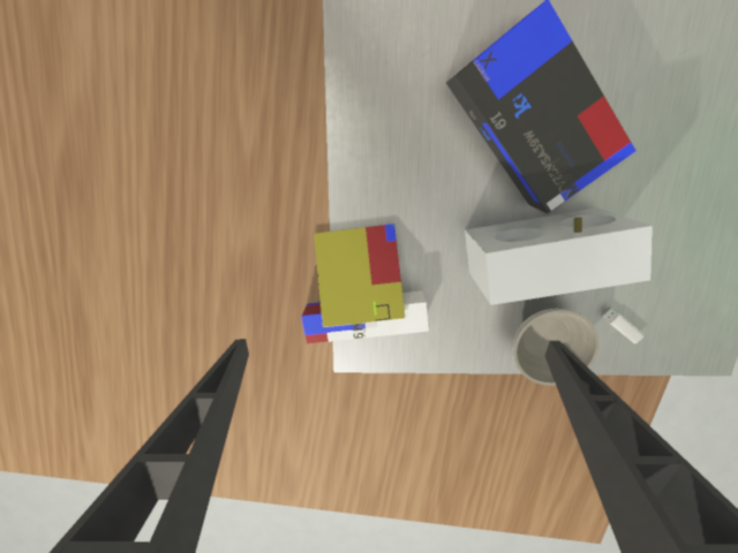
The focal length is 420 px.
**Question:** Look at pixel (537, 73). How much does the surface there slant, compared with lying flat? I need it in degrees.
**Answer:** 0°

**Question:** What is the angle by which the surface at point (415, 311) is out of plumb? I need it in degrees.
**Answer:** 90°

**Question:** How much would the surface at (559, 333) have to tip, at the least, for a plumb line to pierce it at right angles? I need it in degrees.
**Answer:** 0°

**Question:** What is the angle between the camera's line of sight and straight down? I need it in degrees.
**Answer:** 19°

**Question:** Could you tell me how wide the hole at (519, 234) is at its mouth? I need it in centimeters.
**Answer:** 4 centimetres

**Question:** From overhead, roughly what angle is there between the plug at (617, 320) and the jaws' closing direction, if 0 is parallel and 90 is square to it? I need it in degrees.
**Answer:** 37°

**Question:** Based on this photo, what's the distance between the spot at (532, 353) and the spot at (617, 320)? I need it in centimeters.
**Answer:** 9 centimetres

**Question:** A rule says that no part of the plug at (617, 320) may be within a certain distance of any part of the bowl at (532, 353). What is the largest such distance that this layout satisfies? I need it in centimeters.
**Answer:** 3 centimetres

